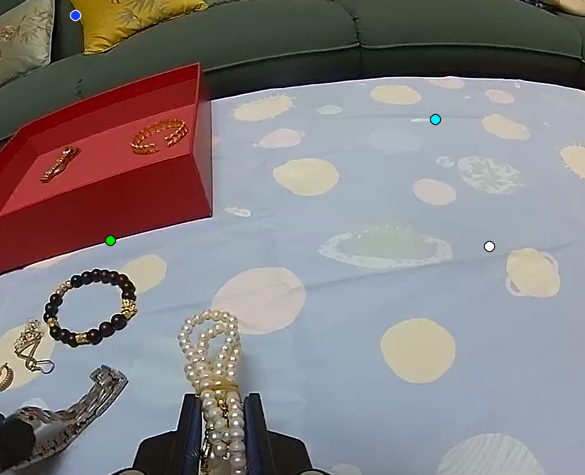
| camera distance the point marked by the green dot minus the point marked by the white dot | 45mm |
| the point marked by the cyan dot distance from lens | 332mm |
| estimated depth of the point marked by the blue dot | 1152mm |
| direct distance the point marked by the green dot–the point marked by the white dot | 246mm |
